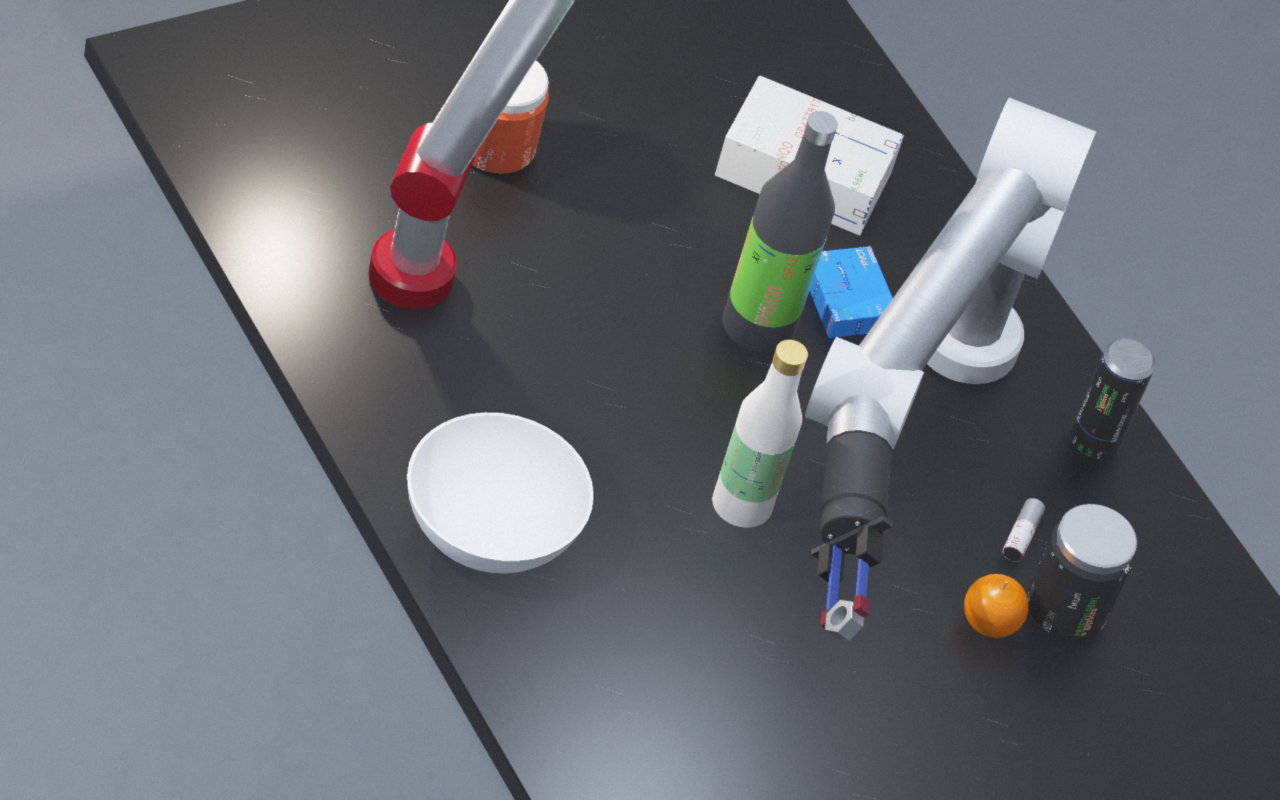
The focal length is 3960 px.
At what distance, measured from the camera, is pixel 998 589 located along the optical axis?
3.804 meters

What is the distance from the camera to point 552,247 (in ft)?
13.316

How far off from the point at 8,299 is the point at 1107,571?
1728mm

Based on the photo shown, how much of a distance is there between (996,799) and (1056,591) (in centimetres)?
22.2

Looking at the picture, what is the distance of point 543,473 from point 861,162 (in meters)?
0.546

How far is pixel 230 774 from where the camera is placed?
4556mm

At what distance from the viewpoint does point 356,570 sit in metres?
4.776

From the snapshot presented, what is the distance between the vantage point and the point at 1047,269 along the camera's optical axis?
5.308 metres

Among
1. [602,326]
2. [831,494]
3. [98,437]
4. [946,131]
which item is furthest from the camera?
[946,131]

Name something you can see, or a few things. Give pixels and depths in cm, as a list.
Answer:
- box (778, 139): 413.1 cm
- battery (1023, 530): 390.4 cm

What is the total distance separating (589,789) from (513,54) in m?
0.686

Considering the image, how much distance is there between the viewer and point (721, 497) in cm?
385.8

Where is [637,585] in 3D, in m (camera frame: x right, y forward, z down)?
(-0.002, 3.799, 0.178)

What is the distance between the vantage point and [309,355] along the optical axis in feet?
12.821

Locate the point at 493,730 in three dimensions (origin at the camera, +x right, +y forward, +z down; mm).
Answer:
(-135, 3661, 305)

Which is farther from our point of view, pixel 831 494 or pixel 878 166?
pixel 878 166

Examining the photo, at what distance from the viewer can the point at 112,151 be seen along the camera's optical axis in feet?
16.853

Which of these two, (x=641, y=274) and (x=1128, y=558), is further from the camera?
(x=641, y=274)
